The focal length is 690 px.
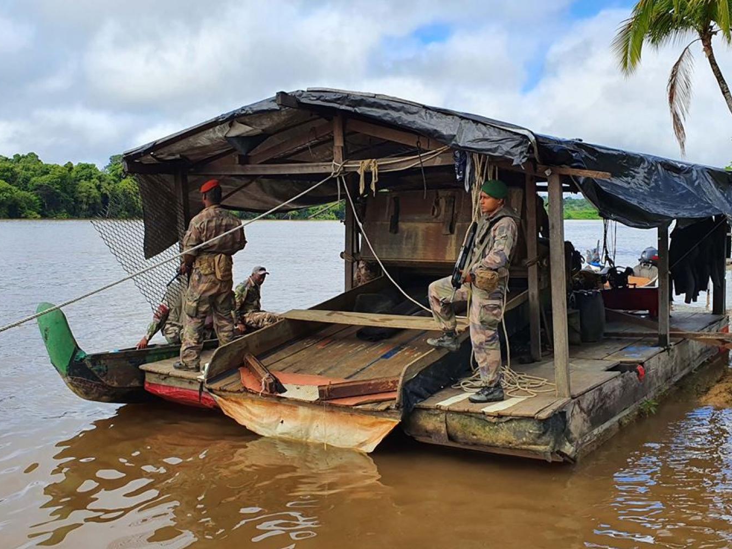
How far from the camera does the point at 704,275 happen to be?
972 cm

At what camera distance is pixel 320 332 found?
25.4 ft

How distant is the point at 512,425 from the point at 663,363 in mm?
3273

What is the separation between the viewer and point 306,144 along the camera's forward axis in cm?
733

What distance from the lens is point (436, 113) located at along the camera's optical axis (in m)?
5.64

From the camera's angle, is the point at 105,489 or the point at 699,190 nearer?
the point at 105,489

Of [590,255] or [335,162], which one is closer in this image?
[335,162]

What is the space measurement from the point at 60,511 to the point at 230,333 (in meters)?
2.48

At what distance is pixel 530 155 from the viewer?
17.1 ft

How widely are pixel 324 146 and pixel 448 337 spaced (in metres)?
2.83

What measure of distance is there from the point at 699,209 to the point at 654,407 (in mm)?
2116

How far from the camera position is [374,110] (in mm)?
5938

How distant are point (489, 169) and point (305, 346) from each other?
9.03ft

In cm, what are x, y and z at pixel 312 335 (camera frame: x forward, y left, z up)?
(767, 59, -67)

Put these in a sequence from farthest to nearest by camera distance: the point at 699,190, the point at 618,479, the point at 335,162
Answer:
the point at 699,190 → the point at 335,162 → the point at 618,479

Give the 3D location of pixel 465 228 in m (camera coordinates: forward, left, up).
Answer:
(7.82, -1.12, 0.52)

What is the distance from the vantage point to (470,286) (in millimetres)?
5744

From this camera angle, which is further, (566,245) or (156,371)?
(566,245)

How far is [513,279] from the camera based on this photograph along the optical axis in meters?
8.46

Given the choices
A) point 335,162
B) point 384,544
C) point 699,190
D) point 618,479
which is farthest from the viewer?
point 699,190

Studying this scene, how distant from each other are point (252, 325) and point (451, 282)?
3125 mm

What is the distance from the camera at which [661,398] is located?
7.65 m

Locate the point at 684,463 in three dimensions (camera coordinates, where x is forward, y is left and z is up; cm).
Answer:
(579, -265, -157)
